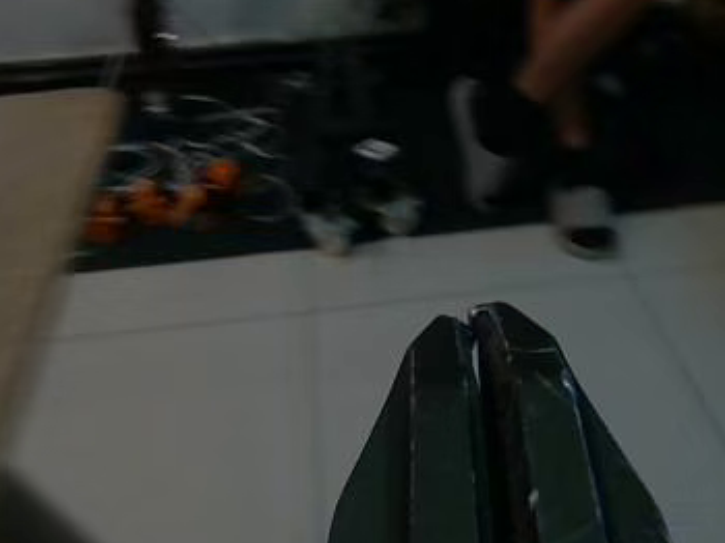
### Point (56, 106) is how far from the camera? A rough figure will do. Tell me briefly.
19 inches from the camera.

### 10 inches — is point (23, 249) closer than that to the camera? True or false?
false

### Quick check: how far is point (574, 450) from point (69, 199)? A rough figure will do. Tell me briefly.
I get 14 inches.

### Point (59, 210) vs point (560, 442): is the first one farther from the camera? True or false?
true

### Work out how far point (574, 450) is from the camera's viewpoint. A rough figure will do. Tell me briefly.
Estimated at 3 inches.

### 6 inches: is point (541, 450) farther than that from the camera? True or false?
false

